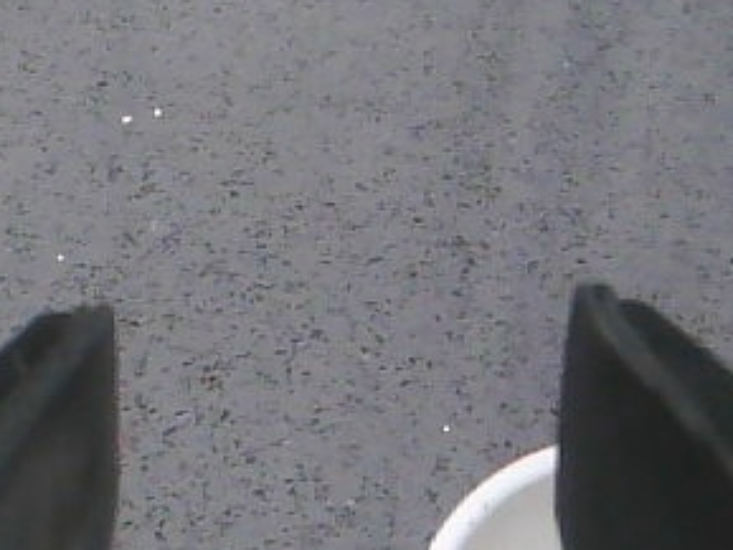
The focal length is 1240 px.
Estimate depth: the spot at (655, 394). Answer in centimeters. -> 9.7
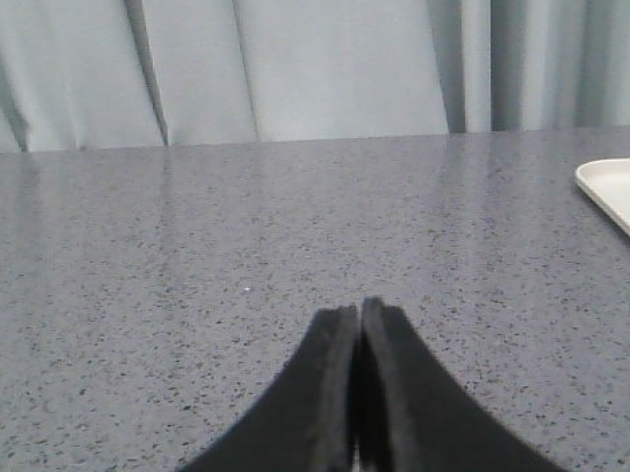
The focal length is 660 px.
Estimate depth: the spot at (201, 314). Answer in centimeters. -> 33.8
